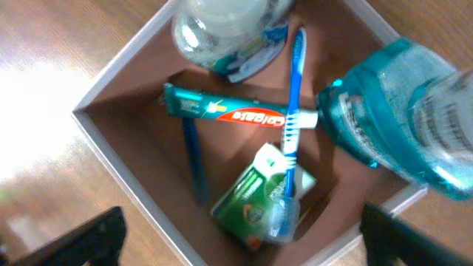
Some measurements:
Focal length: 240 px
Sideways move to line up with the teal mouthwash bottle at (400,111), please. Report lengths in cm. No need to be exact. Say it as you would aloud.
right seven centimetres

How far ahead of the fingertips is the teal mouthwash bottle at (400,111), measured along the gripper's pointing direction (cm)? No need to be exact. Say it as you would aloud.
two centimetres

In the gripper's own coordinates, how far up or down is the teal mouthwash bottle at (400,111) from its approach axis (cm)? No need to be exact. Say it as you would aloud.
up four centimetres

